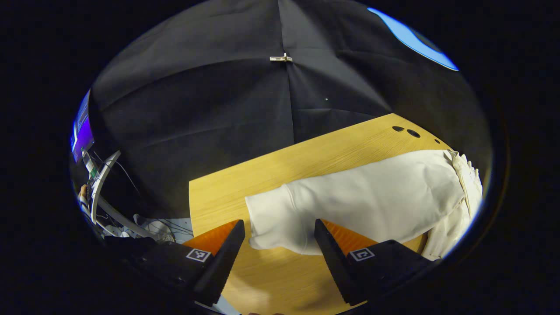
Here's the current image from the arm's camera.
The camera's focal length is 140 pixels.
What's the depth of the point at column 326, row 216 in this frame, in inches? 6.0 inches.
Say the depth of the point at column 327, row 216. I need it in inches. 6.0 inches.
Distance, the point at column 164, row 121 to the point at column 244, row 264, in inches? 25.3 inches.
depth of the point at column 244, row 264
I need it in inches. 4.7 inches.
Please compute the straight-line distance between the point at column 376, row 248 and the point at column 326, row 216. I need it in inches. 3.6 inches.
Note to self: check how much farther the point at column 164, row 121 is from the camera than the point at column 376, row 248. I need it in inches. 14.4 inches.
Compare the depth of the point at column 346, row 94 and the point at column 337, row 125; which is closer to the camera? The point at column 346, row 94.
